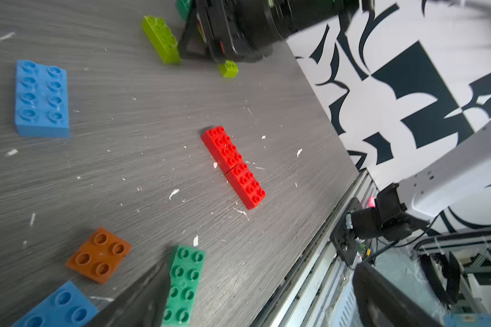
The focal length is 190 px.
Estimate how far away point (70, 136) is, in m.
0.193
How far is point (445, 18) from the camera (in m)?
0.512
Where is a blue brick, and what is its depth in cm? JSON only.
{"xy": [47, 316], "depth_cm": 12.9}
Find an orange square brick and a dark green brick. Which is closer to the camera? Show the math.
Orange square brick: pixel (99, 255), depth ≈ 16.0 cm
Dark green brick: pixel (184, 287), depth ≈ 18.9 cm
Depths: 16.0 < 18.9
Closer: orange square brick
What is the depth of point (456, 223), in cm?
59.9
